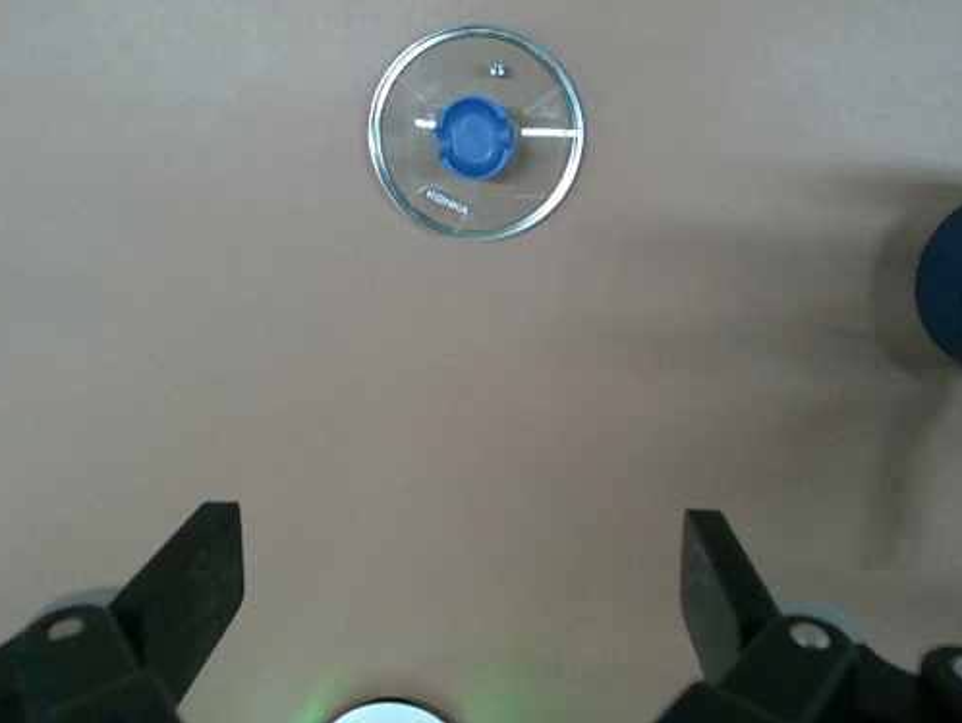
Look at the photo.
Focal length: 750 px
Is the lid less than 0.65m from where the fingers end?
yes
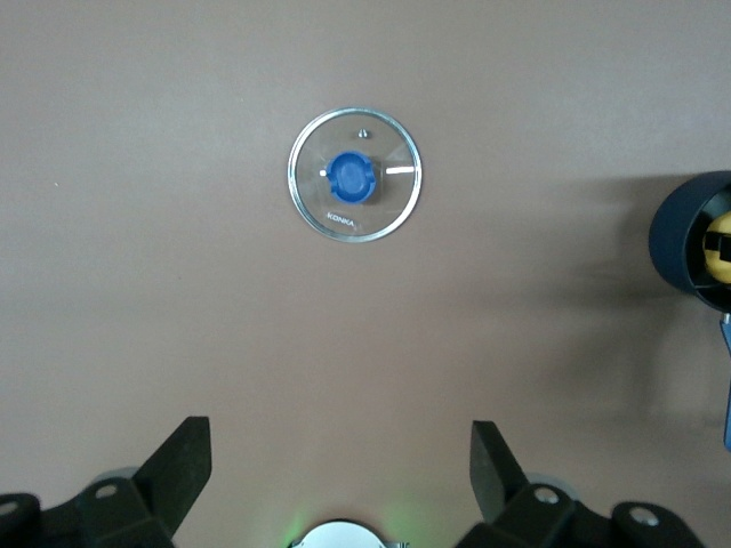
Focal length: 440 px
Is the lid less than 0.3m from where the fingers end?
no
